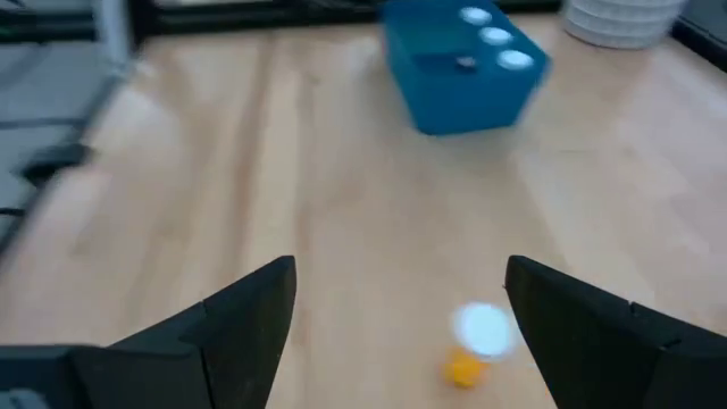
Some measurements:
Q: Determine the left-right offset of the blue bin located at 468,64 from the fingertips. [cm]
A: right 11.1 centimetres
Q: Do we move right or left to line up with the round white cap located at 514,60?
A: right
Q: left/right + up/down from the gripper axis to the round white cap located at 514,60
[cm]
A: right 12.4 centimetres and up 6.3 centimetres
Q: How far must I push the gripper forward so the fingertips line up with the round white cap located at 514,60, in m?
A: approximately 0.264 metres
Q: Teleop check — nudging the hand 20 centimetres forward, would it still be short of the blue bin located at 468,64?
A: yes
